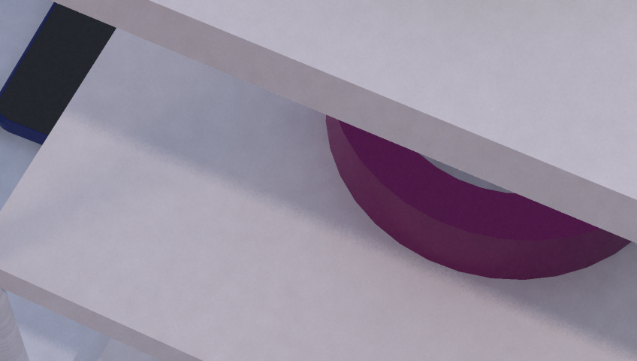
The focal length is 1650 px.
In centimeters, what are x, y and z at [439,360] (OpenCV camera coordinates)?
(3.2, 4.8, 43.8)

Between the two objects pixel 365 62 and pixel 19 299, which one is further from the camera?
pixel 19 299

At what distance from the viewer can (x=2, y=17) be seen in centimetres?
69.8

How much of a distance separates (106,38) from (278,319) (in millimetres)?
272

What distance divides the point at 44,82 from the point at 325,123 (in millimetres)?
234

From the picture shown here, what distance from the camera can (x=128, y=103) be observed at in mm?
473

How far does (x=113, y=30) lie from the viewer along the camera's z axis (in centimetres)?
68.7

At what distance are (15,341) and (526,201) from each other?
163 mm

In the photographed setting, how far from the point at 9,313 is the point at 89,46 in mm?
225

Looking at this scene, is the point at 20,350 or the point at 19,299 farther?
the point at 19,299

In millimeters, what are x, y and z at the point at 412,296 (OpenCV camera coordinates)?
(25, 31, 446)

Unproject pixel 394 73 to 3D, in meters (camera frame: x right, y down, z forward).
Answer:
(0.013, -0.019, 0.287)

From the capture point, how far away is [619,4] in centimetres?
29.5

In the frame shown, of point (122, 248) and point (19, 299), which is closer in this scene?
point (122, 248)

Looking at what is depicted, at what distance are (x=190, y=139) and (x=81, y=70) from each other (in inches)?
8.68

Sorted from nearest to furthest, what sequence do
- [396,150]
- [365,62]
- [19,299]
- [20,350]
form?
[365,62], [396,150], [20,350], [19,299]

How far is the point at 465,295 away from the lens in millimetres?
447

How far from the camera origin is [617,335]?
443mm

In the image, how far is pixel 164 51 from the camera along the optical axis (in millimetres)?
482

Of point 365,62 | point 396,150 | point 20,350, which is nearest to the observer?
point 365,62

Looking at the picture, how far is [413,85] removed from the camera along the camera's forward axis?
28.6 cm

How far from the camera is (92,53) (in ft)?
2.235
